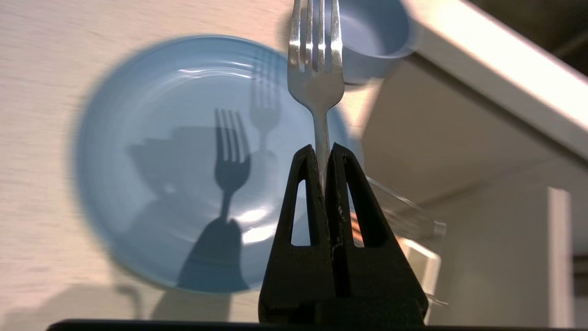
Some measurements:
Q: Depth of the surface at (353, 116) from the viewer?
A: ~30.4 centimeters
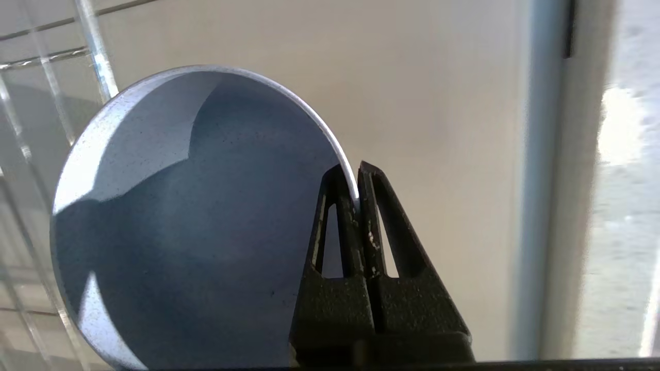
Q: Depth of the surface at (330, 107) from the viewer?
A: ~20.8 centimeters
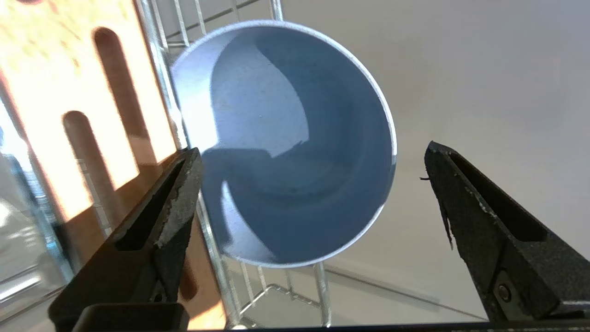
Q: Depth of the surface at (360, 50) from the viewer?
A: ~22.6 centimeters
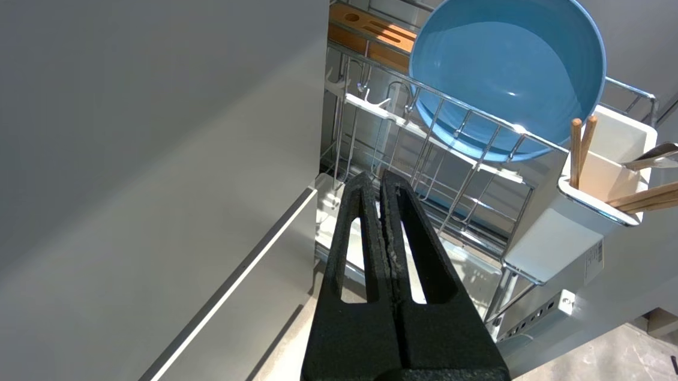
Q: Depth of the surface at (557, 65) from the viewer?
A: ~43.4 centimeters
